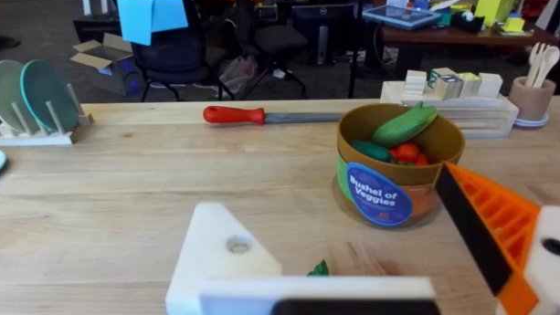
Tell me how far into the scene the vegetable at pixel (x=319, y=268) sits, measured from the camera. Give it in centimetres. 31.2
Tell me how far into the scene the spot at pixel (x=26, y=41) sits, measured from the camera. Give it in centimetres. 399.9
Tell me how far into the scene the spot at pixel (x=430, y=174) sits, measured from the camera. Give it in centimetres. 32.6
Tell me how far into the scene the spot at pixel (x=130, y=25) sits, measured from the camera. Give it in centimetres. 163.3
